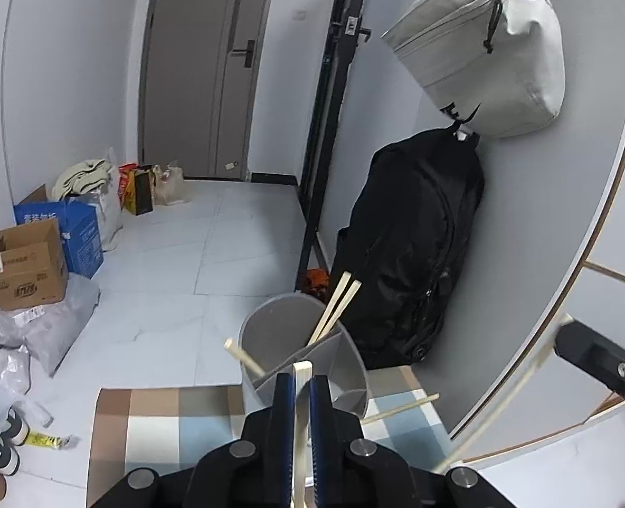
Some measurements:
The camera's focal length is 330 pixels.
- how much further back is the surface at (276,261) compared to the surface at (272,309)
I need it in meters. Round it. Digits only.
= 1.2
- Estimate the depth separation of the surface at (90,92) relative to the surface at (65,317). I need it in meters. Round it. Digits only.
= 0.5
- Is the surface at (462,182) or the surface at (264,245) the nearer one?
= surface at (462,182)
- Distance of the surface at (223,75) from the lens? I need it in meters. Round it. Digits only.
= 2.1
